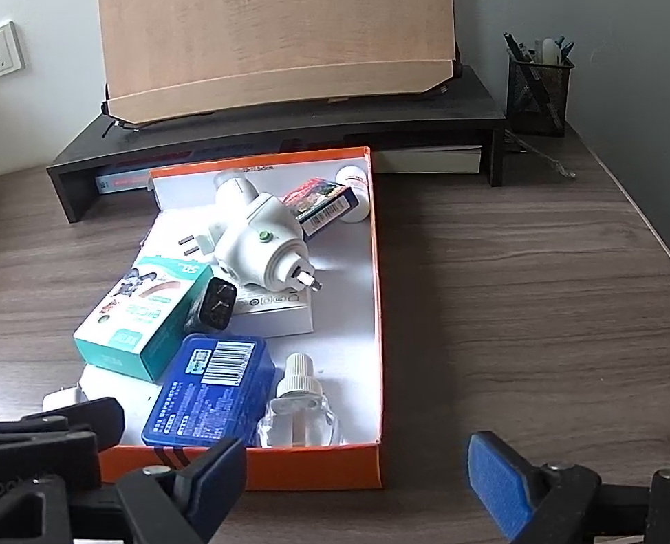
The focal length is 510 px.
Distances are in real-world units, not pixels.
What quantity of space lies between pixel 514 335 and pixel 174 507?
30.8cm

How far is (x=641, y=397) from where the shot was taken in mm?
286

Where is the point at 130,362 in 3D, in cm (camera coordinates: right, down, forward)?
(-14.1, 5.9, 32.9)

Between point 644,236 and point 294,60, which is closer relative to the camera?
point 644,236

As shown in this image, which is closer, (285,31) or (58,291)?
(58,291)

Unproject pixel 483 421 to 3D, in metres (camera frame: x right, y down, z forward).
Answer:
(0.089, 0.089, 0.289)

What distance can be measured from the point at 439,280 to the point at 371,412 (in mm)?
136

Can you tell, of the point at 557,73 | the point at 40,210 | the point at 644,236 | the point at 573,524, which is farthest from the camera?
the point at 40,210

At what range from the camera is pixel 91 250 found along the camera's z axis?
0.494 metres

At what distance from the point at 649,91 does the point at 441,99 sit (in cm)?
37.6

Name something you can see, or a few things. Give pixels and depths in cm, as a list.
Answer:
- wood-grain desk (527, 320): 35.3 cm

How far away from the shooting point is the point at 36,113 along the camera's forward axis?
685 millimetres

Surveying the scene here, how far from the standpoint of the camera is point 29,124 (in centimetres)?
69.7

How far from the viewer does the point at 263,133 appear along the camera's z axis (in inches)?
19.02

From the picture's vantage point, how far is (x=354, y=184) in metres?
0.466

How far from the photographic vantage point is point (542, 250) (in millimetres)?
416

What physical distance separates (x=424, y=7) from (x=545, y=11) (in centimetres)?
21.7

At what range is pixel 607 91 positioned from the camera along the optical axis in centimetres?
63.0
